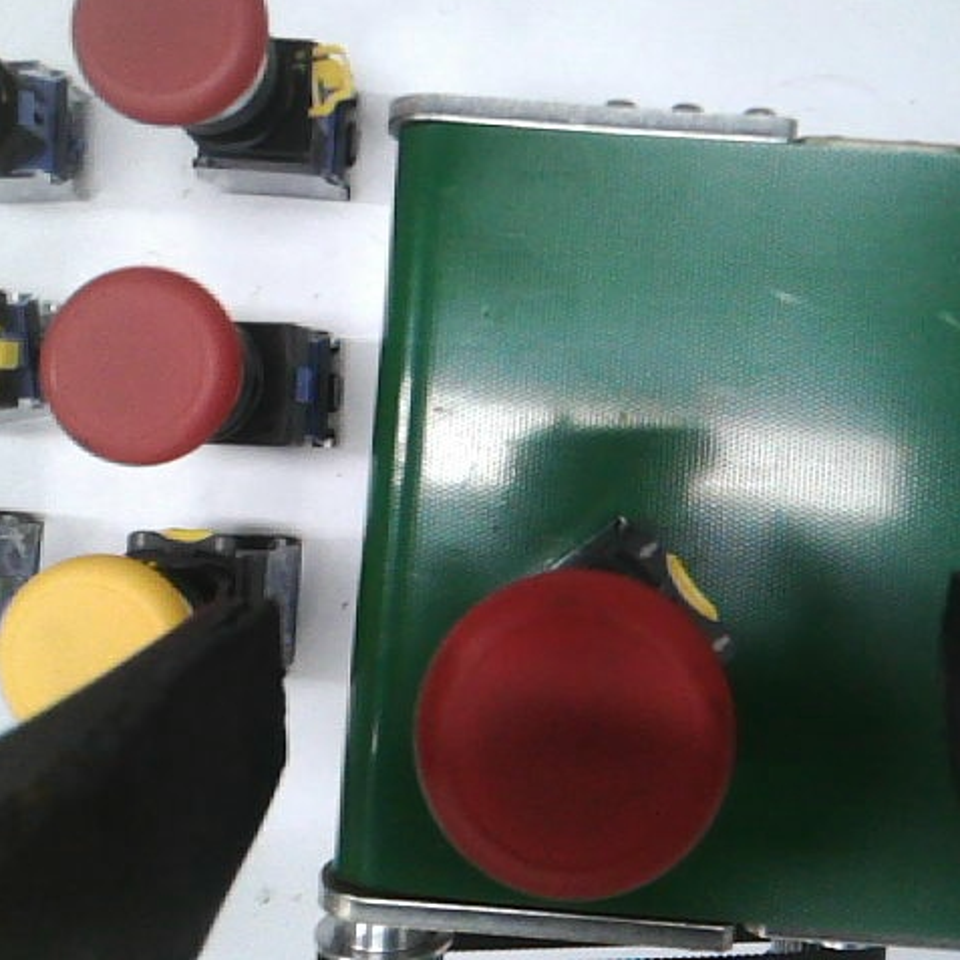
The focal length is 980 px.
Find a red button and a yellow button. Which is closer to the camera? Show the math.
Red button: at (574, 723), depth ≈ 11.8 cm
Yellow button: at (95, 608), depth ≈ 18.7 cm
Compare the depths: 11.8 < 18.7
Closer: red button
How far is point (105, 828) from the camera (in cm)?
7.1
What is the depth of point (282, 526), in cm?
26.2
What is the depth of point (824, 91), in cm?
26.2
